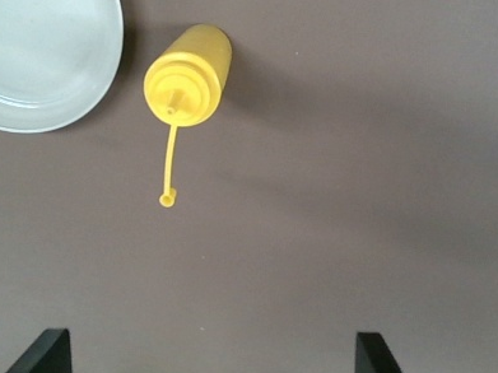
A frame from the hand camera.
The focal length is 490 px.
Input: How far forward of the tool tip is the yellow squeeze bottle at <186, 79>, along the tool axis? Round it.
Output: approx. 0.14m
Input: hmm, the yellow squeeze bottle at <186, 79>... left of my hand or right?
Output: left
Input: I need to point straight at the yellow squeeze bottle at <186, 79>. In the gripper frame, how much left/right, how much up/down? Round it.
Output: 0.03m to the left, 0.09m up
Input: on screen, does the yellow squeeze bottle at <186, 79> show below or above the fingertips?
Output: above
